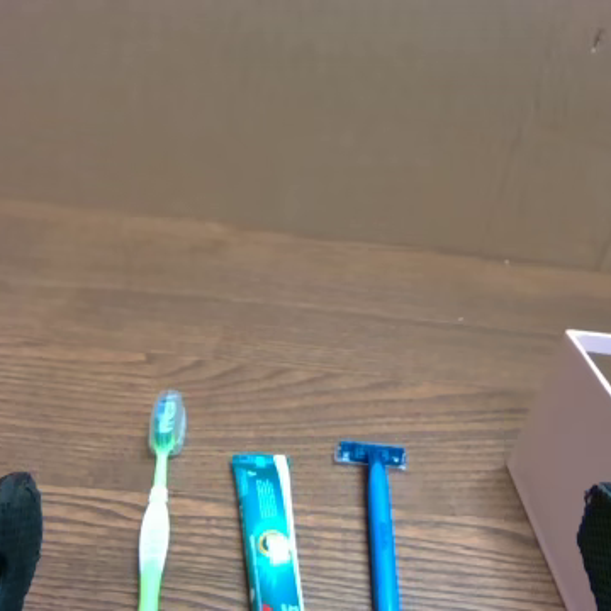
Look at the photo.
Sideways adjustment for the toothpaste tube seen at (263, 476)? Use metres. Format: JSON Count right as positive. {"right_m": -0.028}
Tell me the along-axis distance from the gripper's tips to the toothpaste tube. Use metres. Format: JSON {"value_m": 0.159}
